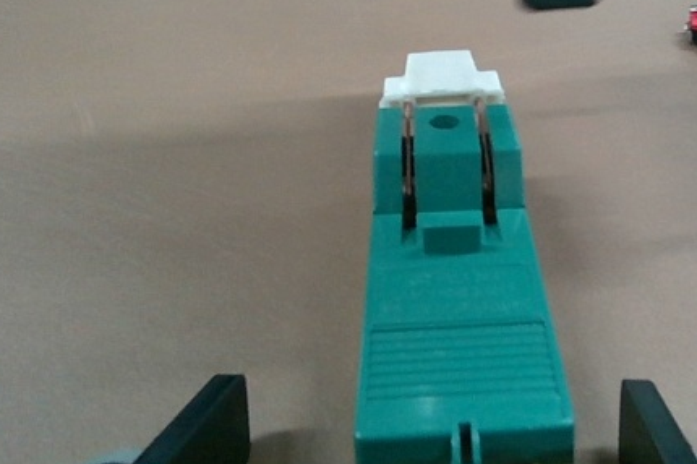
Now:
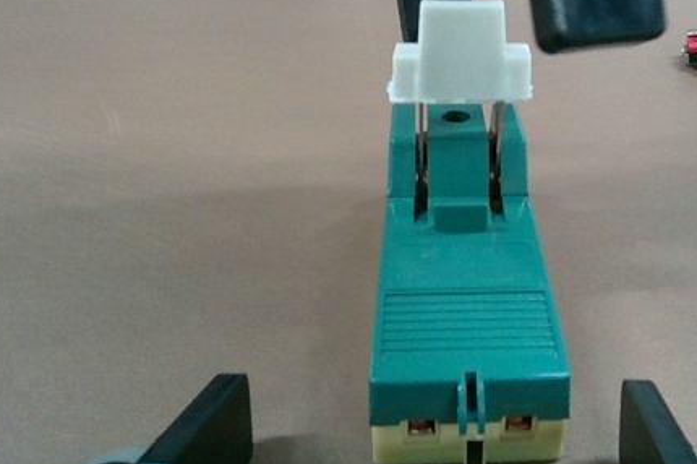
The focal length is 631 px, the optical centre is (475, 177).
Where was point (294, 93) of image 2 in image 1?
[277, 84]
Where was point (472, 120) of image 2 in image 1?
[462, 127]
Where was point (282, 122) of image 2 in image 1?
[265, 118]
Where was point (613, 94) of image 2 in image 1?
[613, 78]
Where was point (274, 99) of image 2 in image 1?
[257, 92]
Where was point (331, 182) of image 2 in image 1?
[317, 185]
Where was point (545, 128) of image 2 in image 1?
[542, 118]
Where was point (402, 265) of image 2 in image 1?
[390, 294]
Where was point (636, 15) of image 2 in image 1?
moved
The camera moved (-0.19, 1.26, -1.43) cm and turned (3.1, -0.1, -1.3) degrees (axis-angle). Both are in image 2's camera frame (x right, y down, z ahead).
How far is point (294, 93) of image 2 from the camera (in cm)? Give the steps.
Match in image 1: (277, 84)
Lens distortion: small
Corrected for the turn = (277, 84) rotated by (-3.1, 0.1, 1.3) degrees = (281, 114)
Parallax in y = 114 - 93 = 21 px
Pixels from centre = 114 - 177 = -63 px
Depth = (focal length · move down - pixels from centre · move ahead) / parallax = (631 · 1.26 - (-63) · (-1.43)) / 21 = (795.06 - 90.09) / 21 = 704.97 / 21 = 33.6 cm
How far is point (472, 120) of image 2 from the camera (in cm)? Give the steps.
Match in image 1: (462, 127)
Lens distortion: small
Corrected for the turn = (462, 127) rotated by (-3.1, 0.1, 1.3) degrees = (464, 161)
Parallax in y = 161 - 120 = 41 px
Pixels from centre = 161 - 177 = -16 px
Depth = (focal length · move down - pixels from centre · move ahead) / parallax = (631 · 1.26 - (-16) · (-1.43)) / 41 = (795.06 - 22.88) / 41 = 772.18 / 41 = 18.8 cm
